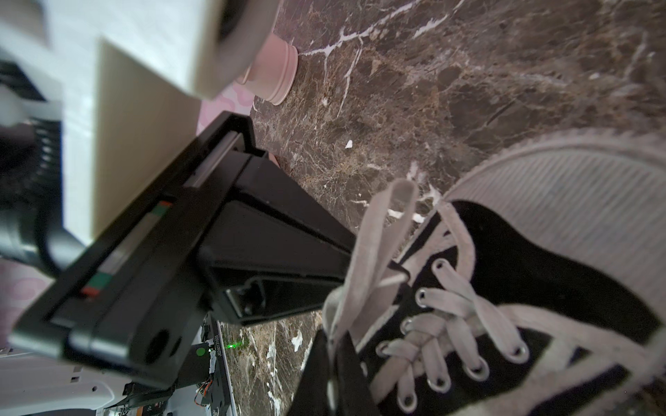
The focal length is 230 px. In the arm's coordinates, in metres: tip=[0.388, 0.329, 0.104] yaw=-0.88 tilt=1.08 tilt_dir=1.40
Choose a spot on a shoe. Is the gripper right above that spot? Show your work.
Shoe: pixel (512, 317)
Spot straight below the gripper: (383, 330)
Gap right in the image ≈ 0.052 m
Gap up in the image ≈ 0.009 m
Image right, in the arm's axes = (cos(yaw), sin(yaw)) = (cos(-0.88), sin(-0.88)) = (0.637, -0.771)
Image up, in the arm's axes = (-sin(yaw), cos(yaw)) = (0.771, 0.637)
Move = gap right × image right + gap up × image up = 0.052 × (0.637, -0.771) + 0.009 × (0.771, 0.637) = (0.040, -0.034) m
Target = tip + move = (0.388, 0.329) + (0.040, -0.034) = (0.428, 0.295) m
Distance to move = √(0.040² + (-0.034)²) = 0.052 m
Lined up (within 0.02 m)? 0.052 ≥ 0.02, so no
